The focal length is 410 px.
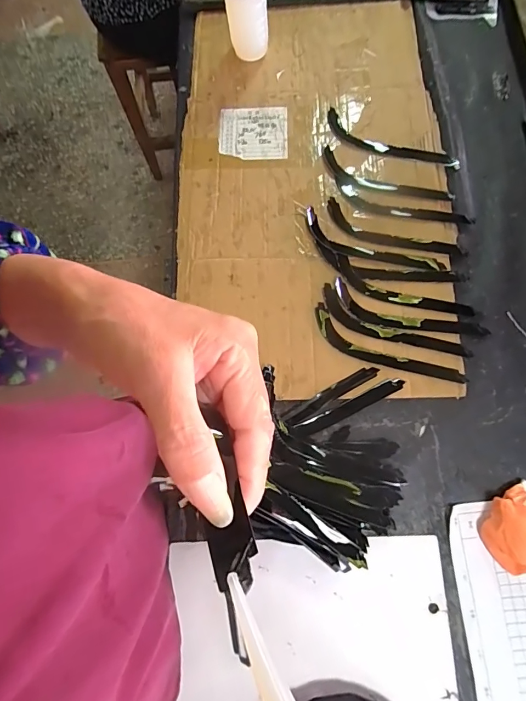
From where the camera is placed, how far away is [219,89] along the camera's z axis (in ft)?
2.304

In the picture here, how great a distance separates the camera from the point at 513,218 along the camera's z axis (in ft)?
1.950

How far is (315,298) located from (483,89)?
1.596 ft

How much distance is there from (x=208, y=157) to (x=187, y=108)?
113 millimetres

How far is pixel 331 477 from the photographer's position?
1.625 ft

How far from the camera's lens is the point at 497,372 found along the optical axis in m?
0.540

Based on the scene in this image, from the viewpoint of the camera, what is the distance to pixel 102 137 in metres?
1.747

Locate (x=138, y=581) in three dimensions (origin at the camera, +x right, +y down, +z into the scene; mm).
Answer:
(-105, 195, 362)

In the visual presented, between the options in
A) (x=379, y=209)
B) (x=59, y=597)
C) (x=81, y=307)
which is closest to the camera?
(x=81, y=307)

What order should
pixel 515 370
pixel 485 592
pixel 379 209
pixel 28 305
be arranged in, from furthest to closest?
1. pixel 379 209
2. pixel 515 370
3. pixel 485 592
4. pixel 28 305

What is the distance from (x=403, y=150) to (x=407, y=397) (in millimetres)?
392

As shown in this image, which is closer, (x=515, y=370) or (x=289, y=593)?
(x=289, y=593)

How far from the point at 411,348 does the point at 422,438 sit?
0.118 m

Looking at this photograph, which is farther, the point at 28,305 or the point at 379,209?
the point at 379,209

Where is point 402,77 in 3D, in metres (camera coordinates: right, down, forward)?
(0.237, -0.464, 0.665)

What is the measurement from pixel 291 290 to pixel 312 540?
320mm

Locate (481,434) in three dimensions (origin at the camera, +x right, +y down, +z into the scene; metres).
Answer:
(0.281, 0.107, 0.522)

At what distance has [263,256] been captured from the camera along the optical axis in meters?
0.600

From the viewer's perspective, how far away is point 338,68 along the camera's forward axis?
0.689 metres

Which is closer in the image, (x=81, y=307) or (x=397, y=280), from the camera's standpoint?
(x=81, y=307)

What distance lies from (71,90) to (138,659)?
2.243 m

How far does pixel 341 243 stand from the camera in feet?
1.969

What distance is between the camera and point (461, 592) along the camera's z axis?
48.4cm
